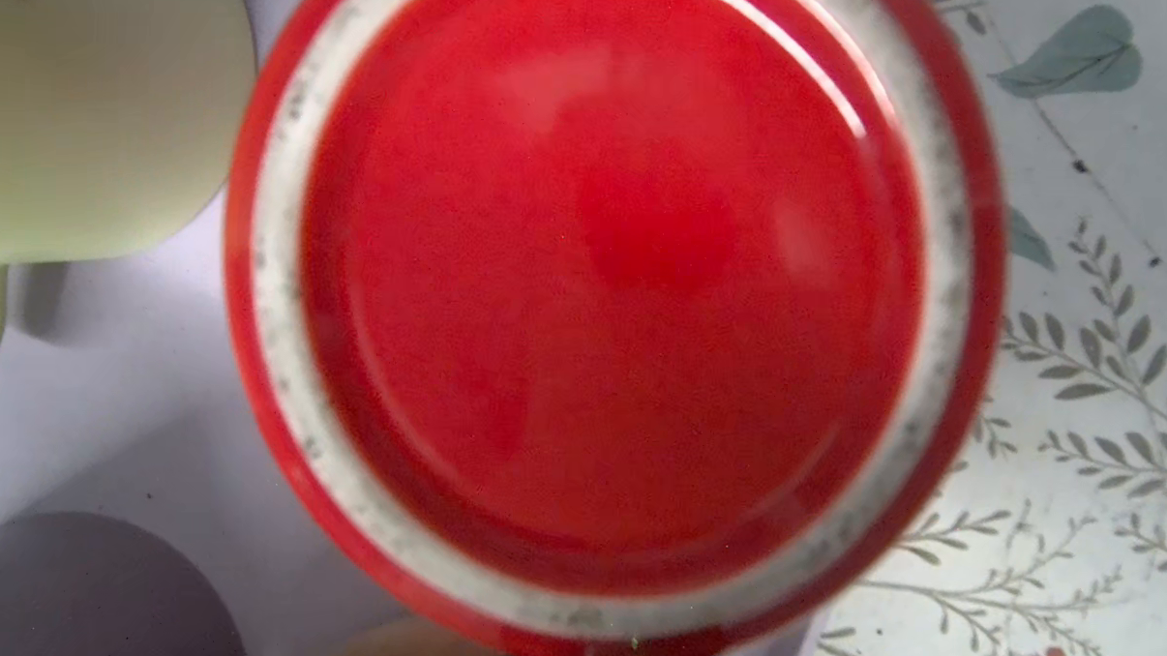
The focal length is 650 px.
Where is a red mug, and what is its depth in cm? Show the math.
Pixel: (615, 208)
Edges: (225, 254), (1004, 254)
Size in the image = 1004 - 225 = 779 px
Physical size ≈ 7.8 cm
Depth = focal length · physical size / size in the image = 650 · 7.8 / 779 = 6.5 cm
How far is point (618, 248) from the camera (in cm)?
6.9
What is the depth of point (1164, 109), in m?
0.145
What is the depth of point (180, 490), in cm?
15.6
